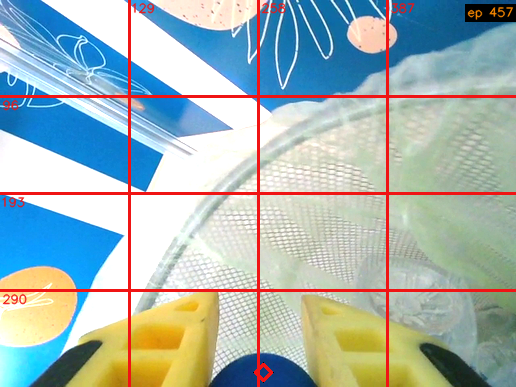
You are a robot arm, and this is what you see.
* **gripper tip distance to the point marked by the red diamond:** 2.7 cm
